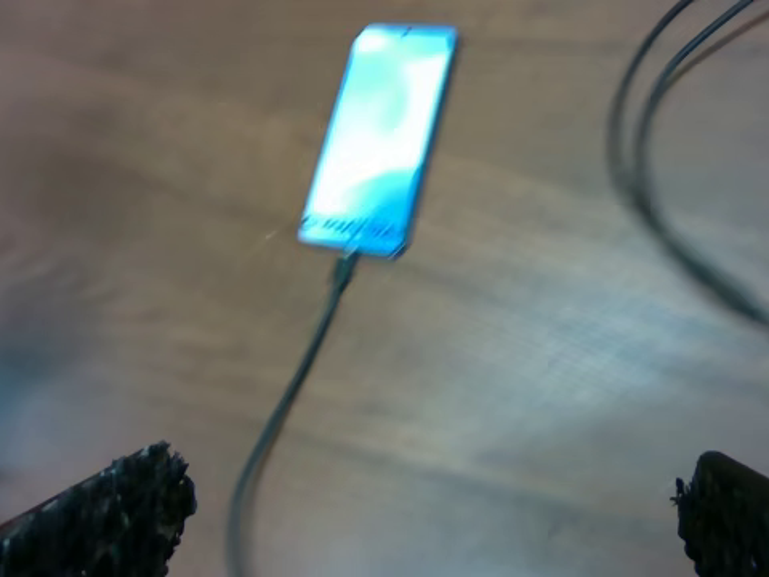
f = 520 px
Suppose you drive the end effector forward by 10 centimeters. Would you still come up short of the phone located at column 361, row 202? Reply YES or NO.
YES.
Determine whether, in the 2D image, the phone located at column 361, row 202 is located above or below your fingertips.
Above.
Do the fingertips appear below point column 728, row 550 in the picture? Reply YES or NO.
NO.
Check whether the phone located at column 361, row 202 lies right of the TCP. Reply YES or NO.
NO.
